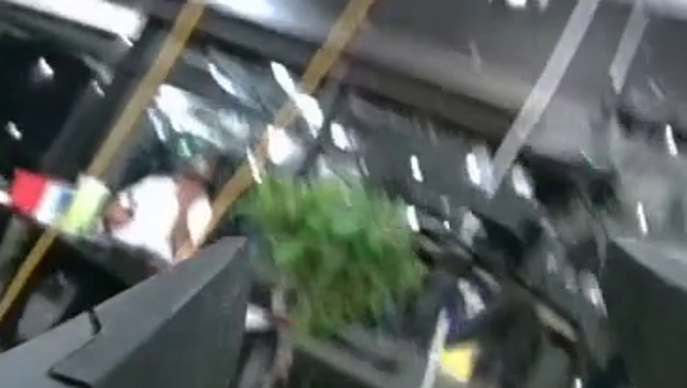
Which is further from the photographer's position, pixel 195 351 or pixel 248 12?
pixel 248 12

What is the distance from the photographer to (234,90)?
401.8cm

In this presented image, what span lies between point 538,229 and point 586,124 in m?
3.11

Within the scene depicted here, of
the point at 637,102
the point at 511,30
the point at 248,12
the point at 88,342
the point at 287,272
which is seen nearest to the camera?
the point at 88,342

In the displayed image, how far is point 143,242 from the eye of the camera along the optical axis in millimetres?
2841

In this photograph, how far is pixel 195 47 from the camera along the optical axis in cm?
410.8

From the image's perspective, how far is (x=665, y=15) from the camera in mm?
3252

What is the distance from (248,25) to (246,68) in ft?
0.94

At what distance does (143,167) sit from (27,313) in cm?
132.7

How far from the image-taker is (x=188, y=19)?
13.411 ft

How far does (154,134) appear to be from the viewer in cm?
414.0

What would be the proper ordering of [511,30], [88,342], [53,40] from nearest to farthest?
[88,342], [511,30], [53,40]

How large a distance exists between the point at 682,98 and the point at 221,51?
284.5cm

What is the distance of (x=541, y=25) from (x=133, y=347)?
380.2cm

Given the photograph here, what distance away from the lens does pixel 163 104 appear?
4.14 m

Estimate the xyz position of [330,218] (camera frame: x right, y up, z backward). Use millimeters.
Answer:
(-15, -27, -710)

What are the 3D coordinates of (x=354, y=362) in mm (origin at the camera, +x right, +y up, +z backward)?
(23, -337, -1244)

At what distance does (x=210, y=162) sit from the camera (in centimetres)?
404.2

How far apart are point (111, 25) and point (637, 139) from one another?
11.474 feet

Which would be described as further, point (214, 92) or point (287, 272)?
point (214, 92)

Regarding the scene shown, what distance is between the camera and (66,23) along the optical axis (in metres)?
4.30

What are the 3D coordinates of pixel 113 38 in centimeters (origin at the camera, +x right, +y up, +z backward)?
(-161.7, 109.4, -421.8)

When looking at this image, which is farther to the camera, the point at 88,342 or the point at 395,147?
the point at 395,147
